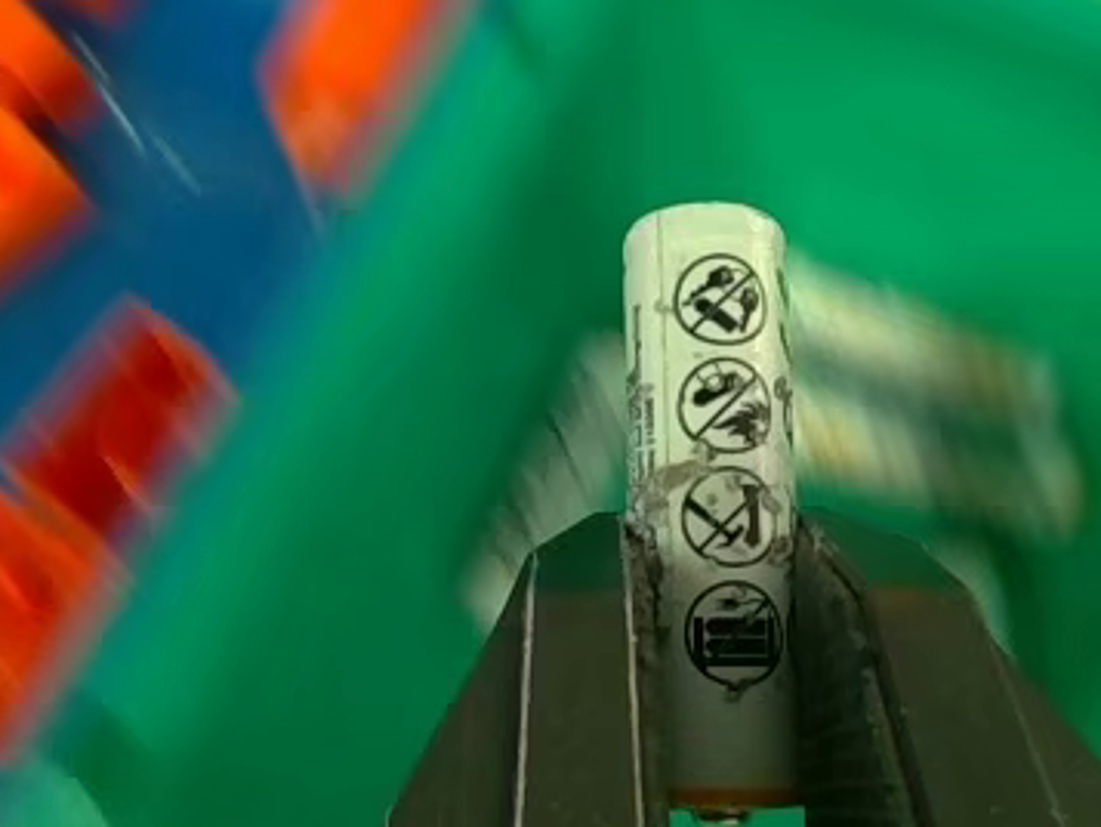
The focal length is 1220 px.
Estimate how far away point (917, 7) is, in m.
0.141
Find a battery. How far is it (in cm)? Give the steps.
Pixel: (713, 516)
Opposite edges: (704, 204), (721, 815)
Size in the image = √((721 − 704)² + (815 − 204)²) = 611 px
True size ≈ 5.0 cm
Distance = focal length × true size / size in the image = 1220 × 5.0 / 611 = 10.0 cm
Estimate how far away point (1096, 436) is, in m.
0.181
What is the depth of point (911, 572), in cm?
7.9
